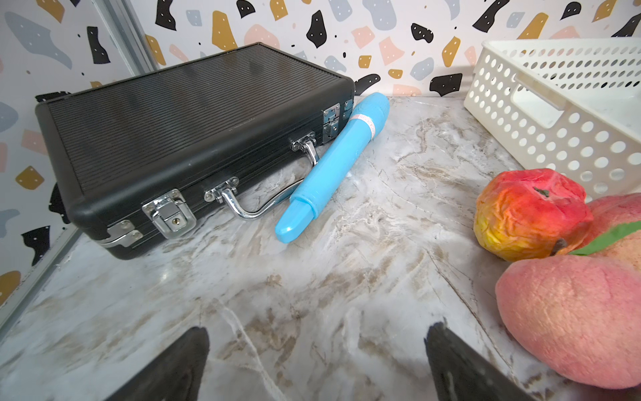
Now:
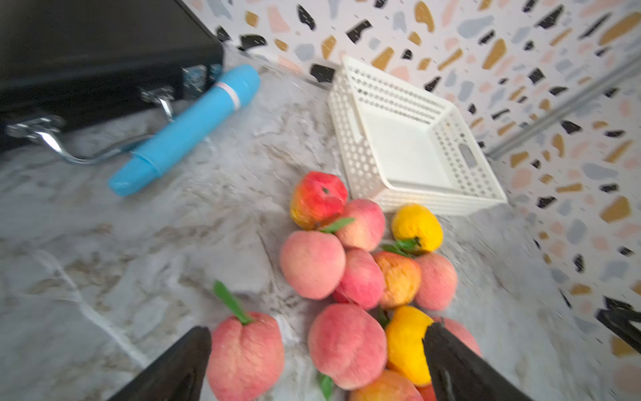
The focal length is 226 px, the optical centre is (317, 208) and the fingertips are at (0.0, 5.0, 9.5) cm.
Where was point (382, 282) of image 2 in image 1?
out of view
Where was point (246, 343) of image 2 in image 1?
out of view
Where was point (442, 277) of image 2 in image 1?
out of view
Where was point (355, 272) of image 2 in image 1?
out of view
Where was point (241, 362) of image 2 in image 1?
out of view
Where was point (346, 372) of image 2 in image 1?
out of view
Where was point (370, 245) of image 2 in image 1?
out of view
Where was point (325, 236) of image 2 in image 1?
[598, 259]
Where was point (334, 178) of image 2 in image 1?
[550, 172]
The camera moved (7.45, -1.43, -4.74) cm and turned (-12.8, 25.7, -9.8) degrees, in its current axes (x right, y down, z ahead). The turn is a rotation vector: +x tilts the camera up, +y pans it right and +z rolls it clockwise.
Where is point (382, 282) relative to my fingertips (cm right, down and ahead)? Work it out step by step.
Same point in image 1: out of view, so can't triangulate
Estimated depth ≈ 25.2 cm
Right of the camera ≈ 7.3 cm
Down from the camera ≈ 7.7 cm
From the fingertips = (right, down, depth) − fingertips = (7.3, 7.7, 25.2) − (0.0, 5.0, 9.5) = (7.3, 2.7, 15.7) cm
Between the fingers? no
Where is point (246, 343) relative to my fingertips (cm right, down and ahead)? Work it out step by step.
Same point in image 1: out of view, so can't triangulate
Estimated depth ≈ 17.5 cm
Right of the camera ≈ -5.5 cm
Down from the camera ≈ 9.8 cm
From the fingertips = (right, down, depth) − fingertips = (-5.5, 9.8, 17.5) − (0.0, 5.0, 9.5) = (-5.5, 4.8, 8.0) cm
Between the fingers? no
